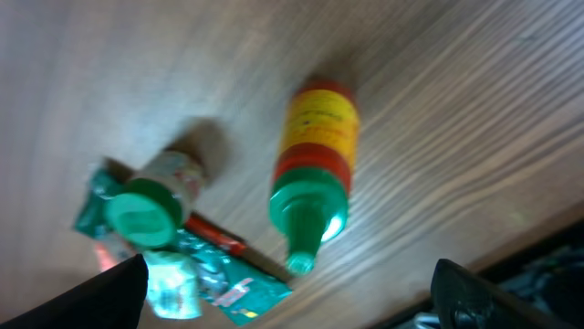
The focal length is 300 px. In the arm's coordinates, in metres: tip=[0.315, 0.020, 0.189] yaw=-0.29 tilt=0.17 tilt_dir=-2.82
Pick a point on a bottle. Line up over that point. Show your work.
Bottle: pixel (315, 164)
Spot straight below the gripper: (305, 183)
Offset right in the picture ≈ 0.005 m
Offset up in the picture ≈ 0.002 m
Picture right, in the arm's axes = (cos(yaw), sin(yaw)) = (cos(-0.29), sin(-0.29)) = (0.958, -0.286)
Picture up, in the arm's axes = (-sin(yaw), cos(yaw)) = (0.286, 0.958)
Move = offset right * picture right + offset up * picture up = 0.005 * (0.958, -0.286) + 0.002 * (0.286, 0.958) = (0.005, 0.000) m
Target = tip + move = (0.315, 0.020) + (0.005, 0.000) = (0.320, 0.020) m
Length of the move = sqrt(0.005^2 + 0.000^2) = 0.005 m
Lined up before moving (within 0.02 m)? 0.005 < 0.02, so yes
